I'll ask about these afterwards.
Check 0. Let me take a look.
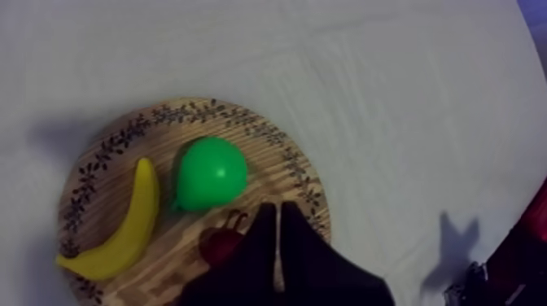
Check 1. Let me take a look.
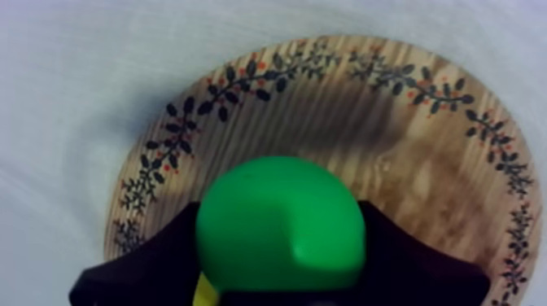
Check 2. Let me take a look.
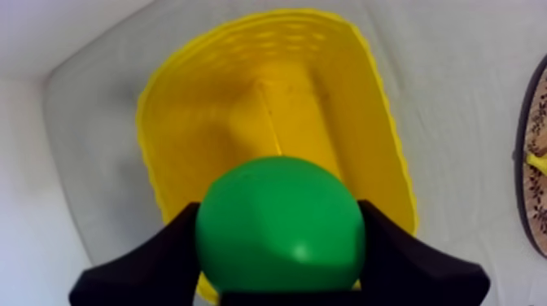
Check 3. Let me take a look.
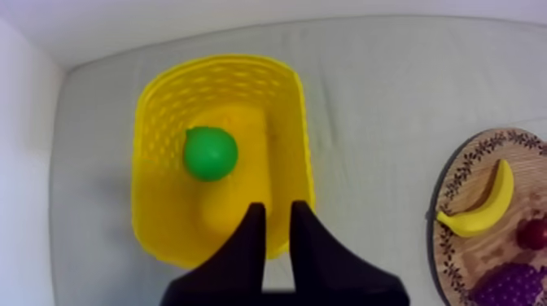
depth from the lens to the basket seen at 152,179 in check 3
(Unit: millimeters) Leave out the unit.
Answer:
341
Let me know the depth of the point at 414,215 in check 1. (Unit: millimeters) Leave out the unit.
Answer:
187
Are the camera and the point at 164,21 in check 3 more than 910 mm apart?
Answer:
No
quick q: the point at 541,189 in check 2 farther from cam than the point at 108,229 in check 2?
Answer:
No
